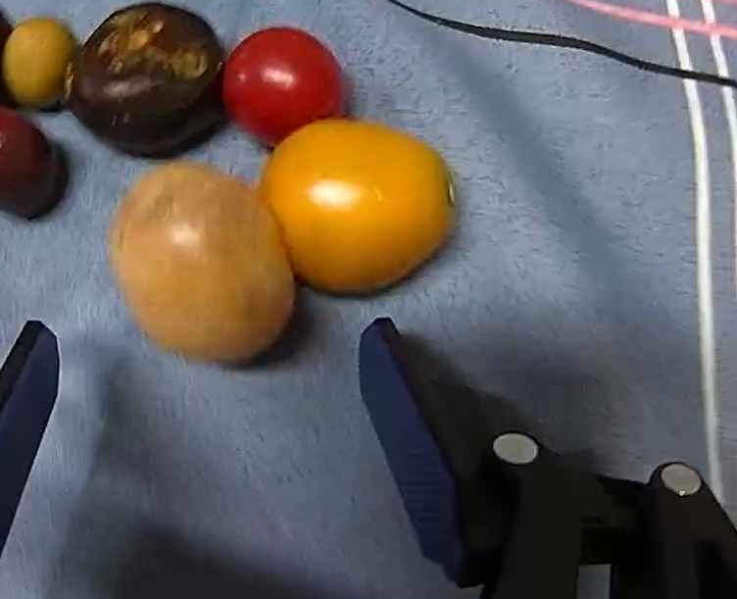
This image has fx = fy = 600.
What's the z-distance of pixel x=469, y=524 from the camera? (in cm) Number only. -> 7.7
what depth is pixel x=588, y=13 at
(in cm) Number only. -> 16.0
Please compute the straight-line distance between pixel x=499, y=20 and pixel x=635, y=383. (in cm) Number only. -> 10.6
